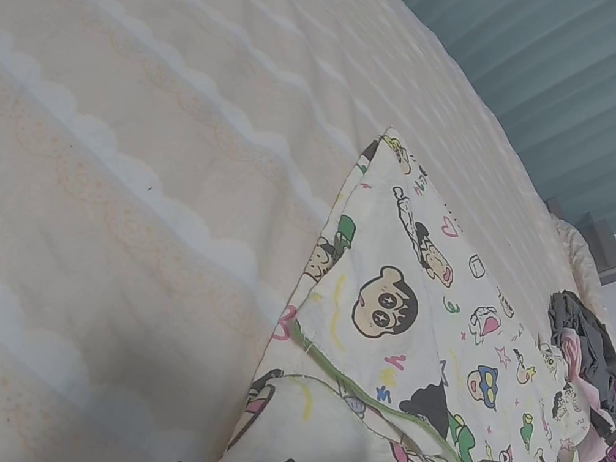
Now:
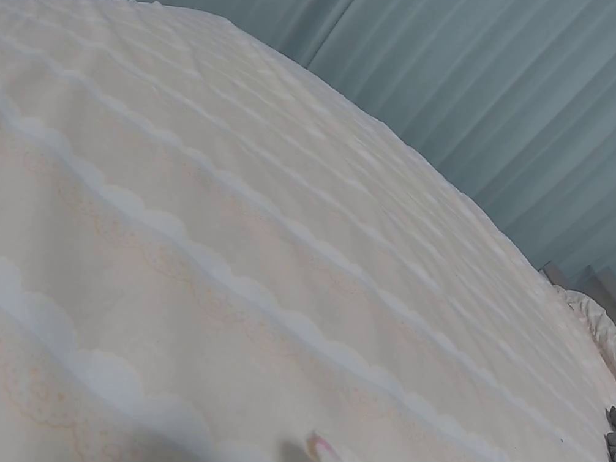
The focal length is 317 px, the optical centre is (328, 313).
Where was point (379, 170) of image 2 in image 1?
[422, 58]
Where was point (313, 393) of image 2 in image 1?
[384, 108]
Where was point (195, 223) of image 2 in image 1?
[339, 38]
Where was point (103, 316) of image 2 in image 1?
[319, 48]
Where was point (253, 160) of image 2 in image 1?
[355, 24]
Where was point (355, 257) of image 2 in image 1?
[403, 85]
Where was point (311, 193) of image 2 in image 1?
[383, 50]
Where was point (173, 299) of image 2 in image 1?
[338, 56]
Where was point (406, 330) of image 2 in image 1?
[423, 122]
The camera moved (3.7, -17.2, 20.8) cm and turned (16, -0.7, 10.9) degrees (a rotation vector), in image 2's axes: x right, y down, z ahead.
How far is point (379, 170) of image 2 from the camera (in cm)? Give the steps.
Match in image 1: (422, 58)
Lens distortion: too large to triangulate
Depth by eye: about 44.0 cm
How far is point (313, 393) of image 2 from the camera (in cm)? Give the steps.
Match in image 1: (384, 108)
Lens distortion: too large to triangulate
Depth by eye: about 14.0 cm
